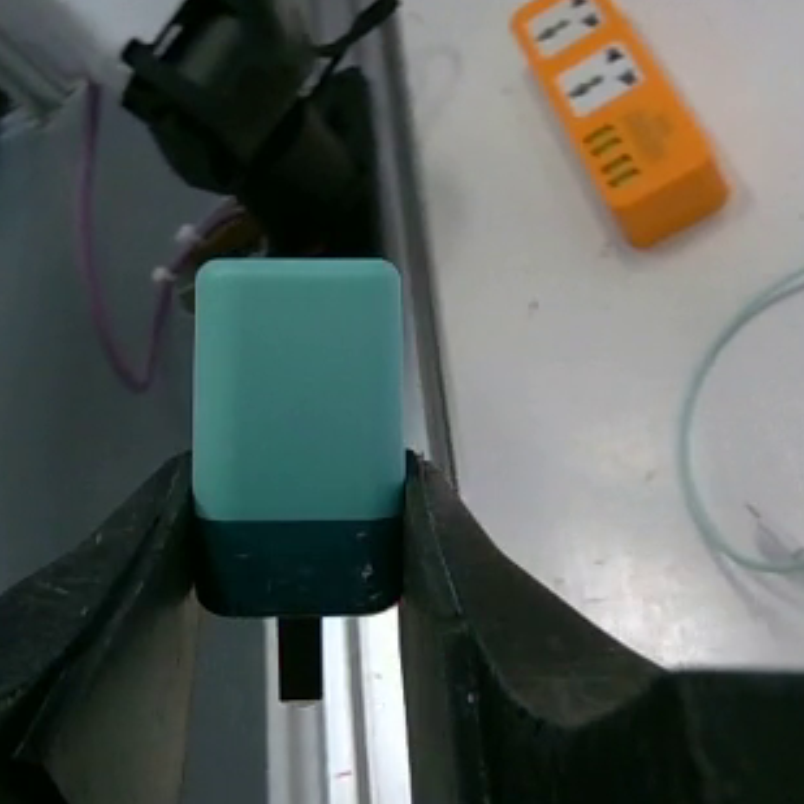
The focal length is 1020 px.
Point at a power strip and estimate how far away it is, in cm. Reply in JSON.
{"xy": [636, 134], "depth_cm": 44.4}
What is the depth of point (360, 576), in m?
0.126
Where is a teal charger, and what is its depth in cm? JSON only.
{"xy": [300, 446], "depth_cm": 12.5}
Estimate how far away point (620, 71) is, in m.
0.469
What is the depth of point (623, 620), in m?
0.372
